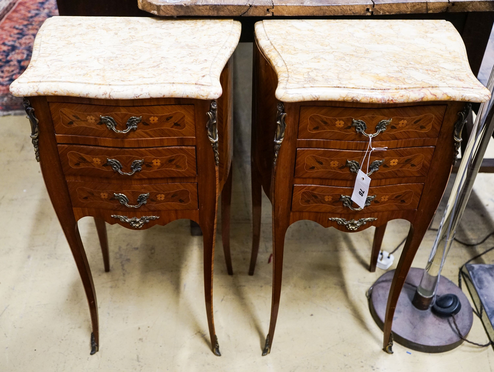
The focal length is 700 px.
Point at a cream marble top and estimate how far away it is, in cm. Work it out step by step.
Pixel: (369, 61)
Edges: (263, 53), (488, 90)
Span in pixels = sqrt((488 - 263)**2 + (90 - 53)**2) = 228 px
Actual span ~ 41.9 cm
Distance from the camera = focal length * actual span / span in pixels = 700 * 41.9 / 228 = 128.6 cm
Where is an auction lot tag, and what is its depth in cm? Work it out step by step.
Pixel: (361, 188)
Edges: (358, 206), (363, 172)
Span in pixels = sqrt((363 - 358)**2 + (206 - 172)**2) = 34 px
Actual span ~ 6.3 cm
Distance from the camera = focal length * actual span / span in pixels = 700 * 6.3 / 34 = 129.7 cm
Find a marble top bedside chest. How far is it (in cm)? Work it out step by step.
Pixel: (134, 128)
Edges: (116, 19), (215, 352)
Span in pixels = sqrt((215 - 116)**2 + (352 - 19)**2) = 347 px
Actual span ~ 62.9 cm
Distance from the camera = focal length * actual span / span in pixels = 700 * 62.9 / 347 = 126.9 cm
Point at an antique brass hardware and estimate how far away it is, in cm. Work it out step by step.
Pixel: (352, 222)
Edges: (329, 220), (377, 219)
Span in pixels = sqrt((377 - 329)**2 + (220 - 219)**2) = 48 px
Actual span ~ 9.2 cm
Distance from the camera = focal length * actual span / span in pixels = 700 * 9.2 / 48 = 134.2 cm
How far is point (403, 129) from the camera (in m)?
1.233
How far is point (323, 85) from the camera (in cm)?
119.2
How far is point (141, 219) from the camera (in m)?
1.354
